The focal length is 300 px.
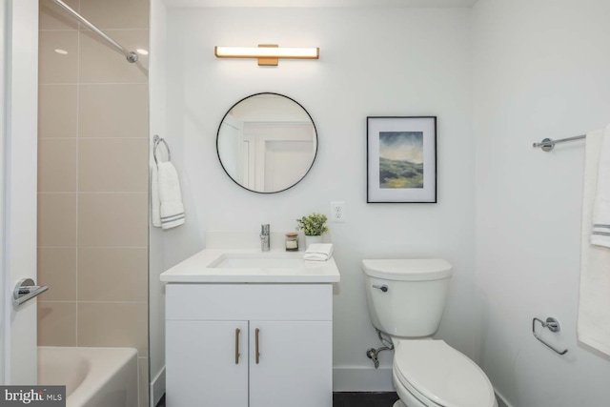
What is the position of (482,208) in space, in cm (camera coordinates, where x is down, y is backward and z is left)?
(3, -172, -103)

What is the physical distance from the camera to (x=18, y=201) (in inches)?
34.8

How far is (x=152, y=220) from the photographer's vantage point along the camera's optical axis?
1605mm

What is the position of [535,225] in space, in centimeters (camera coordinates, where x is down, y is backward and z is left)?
(10, -133, -103)

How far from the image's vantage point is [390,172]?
1777 millimetres

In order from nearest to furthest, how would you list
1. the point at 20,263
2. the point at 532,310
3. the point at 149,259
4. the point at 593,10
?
the point at 20,263
the point at 593,10
the point at 532,310
the point at 149,259

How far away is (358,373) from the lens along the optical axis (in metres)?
1.78

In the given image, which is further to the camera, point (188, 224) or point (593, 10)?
point (188, 224)

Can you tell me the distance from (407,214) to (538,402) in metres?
1.03

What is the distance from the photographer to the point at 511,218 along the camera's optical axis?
1.48 metres

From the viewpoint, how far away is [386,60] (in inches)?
70.1

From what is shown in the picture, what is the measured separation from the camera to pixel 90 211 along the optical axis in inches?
62.2

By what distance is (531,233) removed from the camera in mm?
1352

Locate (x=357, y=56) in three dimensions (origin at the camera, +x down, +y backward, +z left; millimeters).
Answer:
(-878, -1778, -316)

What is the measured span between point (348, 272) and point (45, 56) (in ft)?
6.58

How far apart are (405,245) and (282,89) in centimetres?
120

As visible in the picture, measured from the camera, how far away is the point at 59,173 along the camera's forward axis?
61.5 inches

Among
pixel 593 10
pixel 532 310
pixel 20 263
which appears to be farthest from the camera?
pixel 532 310

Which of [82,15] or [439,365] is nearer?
[439,365]

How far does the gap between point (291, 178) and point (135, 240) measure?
3.01ft

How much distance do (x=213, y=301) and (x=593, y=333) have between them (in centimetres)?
133

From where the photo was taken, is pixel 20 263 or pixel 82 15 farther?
pixel 82 15

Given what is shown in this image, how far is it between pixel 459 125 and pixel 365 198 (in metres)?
0.72
